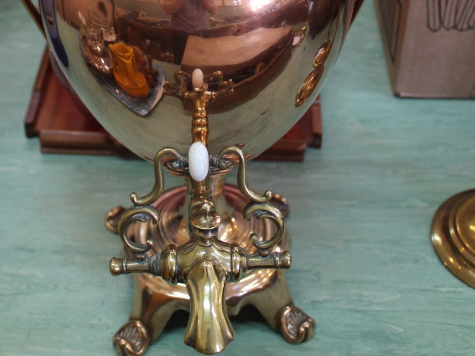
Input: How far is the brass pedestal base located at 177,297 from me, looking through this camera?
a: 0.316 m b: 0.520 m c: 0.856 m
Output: c
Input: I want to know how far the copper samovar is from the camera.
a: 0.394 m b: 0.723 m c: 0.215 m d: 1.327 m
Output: b
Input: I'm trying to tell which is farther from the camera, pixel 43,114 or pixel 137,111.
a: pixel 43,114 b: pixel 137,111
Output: a
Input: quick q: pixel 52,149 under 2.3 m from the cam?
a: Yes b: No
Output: a
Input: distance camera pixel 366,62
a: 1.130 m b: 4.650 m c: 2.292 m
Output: a
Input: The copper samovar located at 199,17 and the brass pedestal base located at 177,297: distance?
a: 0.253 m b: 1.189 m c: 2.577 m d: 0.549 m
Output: a
